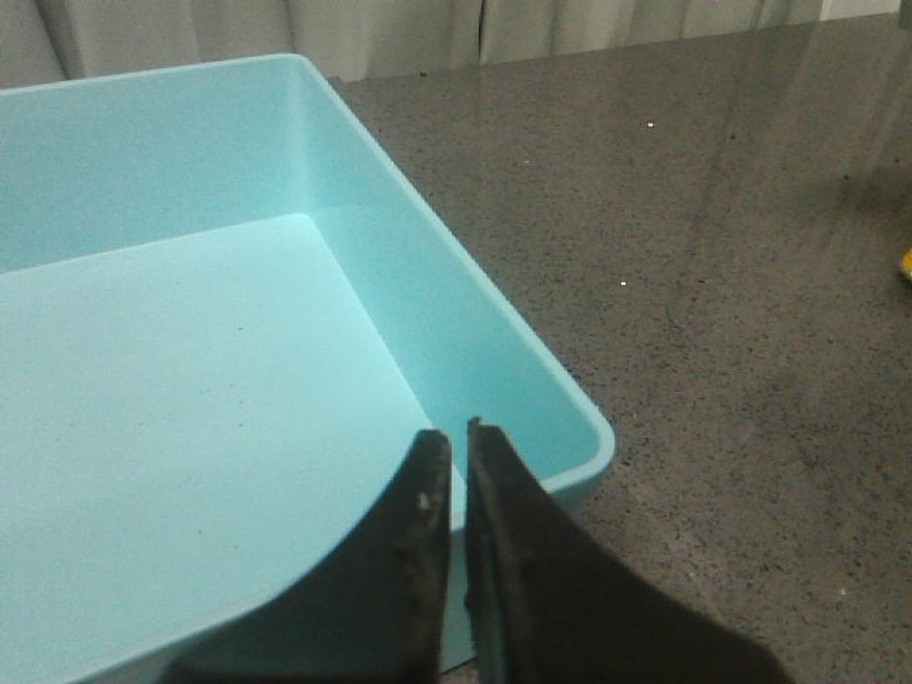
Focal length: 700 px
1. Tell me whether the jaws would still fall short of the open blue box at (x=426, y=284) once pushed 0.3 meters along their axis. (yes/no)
No.
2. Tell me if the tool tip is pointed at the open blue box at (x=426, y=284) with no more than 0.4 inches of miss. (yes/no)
No.
